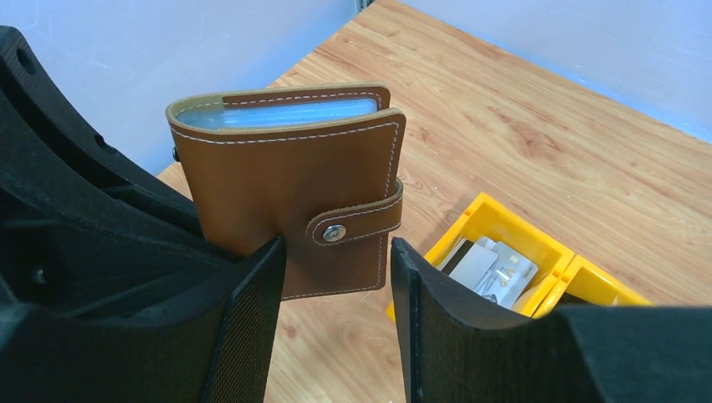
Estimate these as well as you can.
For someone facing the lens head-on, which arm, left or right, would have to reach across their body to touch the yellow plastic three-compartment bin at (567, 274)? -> right
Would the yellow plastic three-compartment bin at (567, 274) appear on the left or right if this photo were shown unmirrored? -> right
